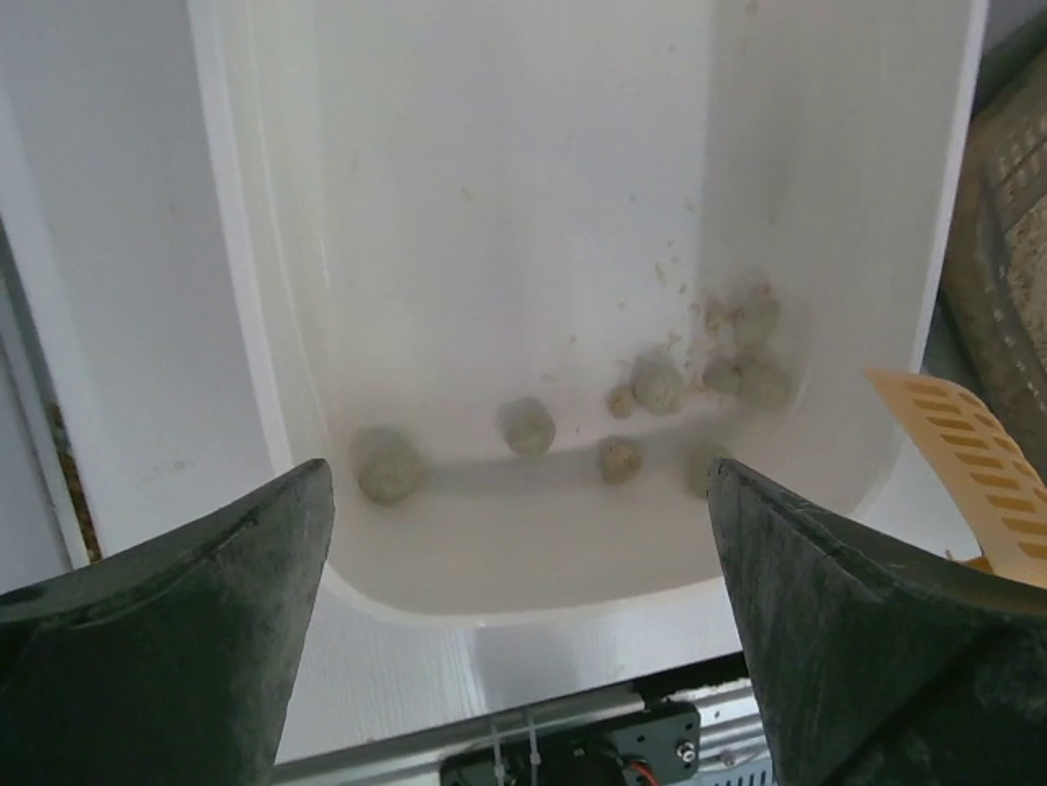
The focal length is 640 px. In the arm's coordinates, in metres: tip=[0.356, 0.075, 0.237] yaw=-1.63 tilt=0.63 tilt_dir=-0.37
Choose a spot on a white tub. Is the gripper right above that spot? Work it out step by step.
White tub: pixel (481, 200)
Going straight down, the gripper lands at: (438, 321)
Offset right in the image ≈ 0.025 m
Offset up in the image ≈ 0.065 m
Image right, in the arm's axes = (cos(yaw), sin(yaw)) = (cos(-1.63), sin(-1.63)) = (-0.059, -0.998)
Image up, in the arm's axes = (-sin(yaw), cos(yaw)) = (0.998, -0.059)
Move = offset right * image right + offset up * image up = 0.025 * (-0.059, -0.998) + 0.065 * (0.998, -0.059) = (0.063, -0.029) m
Goal = tip + move = (0.356, 0.075) + (0.063, -0.029) = (0.419, 0.046) m
Distance to move = sqrt(0.063^2 + (-0.029)^2) = 0.069 m
Lined up (within 0.02 m)? 0.069 >= 0.02, so no
